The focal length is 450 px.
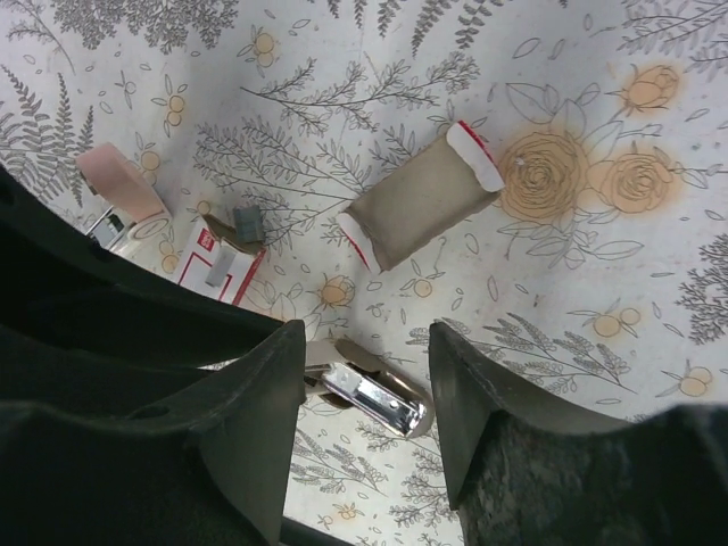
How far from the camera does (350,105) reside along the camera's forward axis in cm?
22.2

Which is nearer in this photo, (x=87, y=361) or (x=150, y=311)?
(x=87, y=361)

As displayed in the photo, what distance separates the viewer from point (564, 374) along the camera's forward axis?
0.220 metres

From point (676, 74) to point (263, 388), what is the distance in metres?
0.208

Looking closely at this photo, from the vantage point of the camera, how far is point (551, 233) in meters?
0.209

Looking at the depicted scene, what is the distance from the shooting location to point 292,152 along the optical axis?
234 millimetres

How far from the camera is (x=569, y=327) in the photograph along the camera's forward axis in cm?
21.5

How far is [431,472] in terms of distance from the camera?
248mm

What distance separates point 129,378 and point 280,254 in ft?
0.420

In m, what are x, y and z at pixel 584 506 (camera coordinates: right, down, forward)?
(0.024, 0.026, 0.050)

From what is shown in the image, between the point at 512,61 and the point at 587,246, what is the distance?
9.1 cm

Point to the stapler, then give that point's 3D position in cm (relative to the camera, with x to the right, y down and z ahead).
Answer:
(370, 400), at (0.1, 6.2, 22.5)

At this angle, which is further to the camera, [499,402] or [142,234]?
[142,234]

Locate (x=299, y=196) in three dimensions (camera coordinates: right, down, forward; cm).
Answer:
(-3.6, -4.4, 23.7)

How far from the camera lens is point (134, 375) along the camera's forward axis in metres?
0.129

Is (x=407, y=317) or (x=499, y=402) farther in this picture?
(x=407, y=317)

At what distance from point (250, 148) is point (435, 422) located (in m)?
0.179

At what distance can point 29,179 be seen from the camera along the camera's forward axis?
0.281 m
